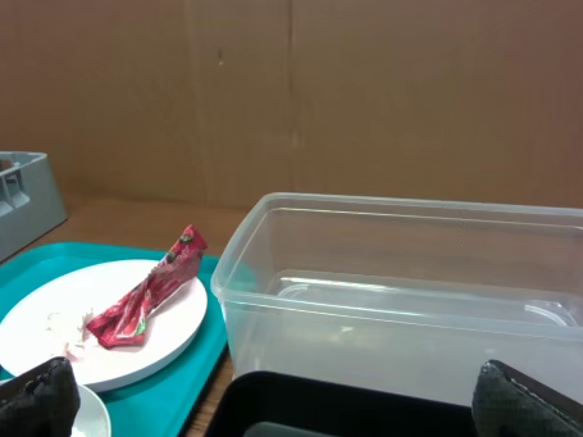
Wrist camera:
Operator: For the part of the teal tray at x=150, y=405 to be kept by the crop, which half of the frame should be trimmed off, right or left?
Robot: Right.
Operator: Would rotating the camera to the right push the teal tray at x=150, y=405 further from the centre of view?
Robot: Yes.
